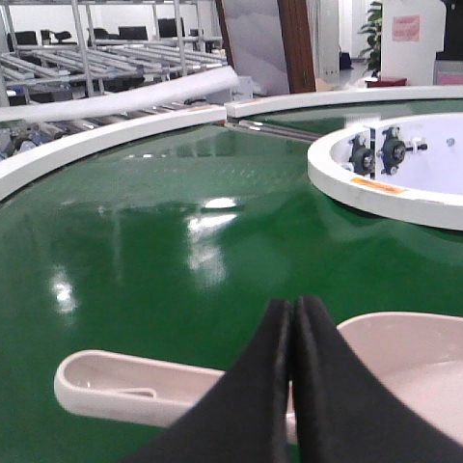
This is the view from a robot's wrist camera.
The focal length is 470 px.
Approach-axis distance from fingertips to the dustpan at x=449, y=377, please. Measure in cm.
17 centimeters
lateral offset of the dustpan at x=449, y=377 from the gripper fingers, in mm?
117 millimeters to the right
